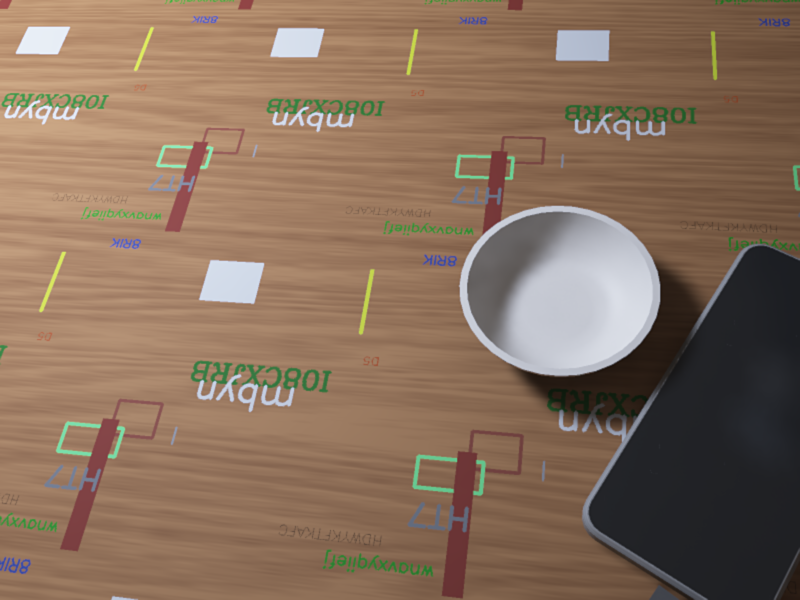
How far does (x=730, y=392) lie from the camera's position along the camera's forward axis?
33.8cm

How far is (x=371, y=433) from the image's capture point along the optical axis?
357 mm

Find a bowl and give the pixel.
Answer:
[559,291]

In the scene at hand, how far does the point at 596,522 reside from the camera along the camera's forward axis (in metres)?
0.32

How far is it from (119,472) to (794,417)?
0.27 m

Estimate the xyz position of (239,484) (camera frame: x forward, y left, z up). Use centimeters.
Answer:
(35.3, 6.6, -7.6)

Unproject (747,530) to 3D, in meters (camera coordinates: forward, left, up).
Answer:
(0.312, -0.126, -0.084)

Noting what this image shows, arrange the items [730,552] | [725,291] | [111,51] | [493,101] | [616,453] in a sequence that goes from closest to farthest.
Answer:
[730,552] < [616,453] < [725,291] < [493,101] < [111,51]

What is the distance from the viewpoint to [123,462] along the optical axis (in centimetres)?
36.4

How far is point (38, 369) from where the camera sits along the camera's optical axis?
15.45 inches

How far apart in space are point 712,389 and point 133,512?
0.786 ft

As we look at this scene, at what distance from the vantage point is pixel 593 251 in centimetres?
37.7

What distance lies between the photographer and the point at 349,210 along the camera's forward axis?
16.39 inches

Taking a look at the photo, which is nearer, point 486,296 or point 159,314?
point 486,296

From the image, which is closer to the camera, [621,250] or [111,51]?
[621,250]

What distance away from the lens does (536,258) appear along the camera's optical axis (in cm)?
38.3

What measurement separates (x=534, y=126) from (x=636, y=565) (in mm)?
218

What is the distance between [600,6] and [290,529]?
0.32m
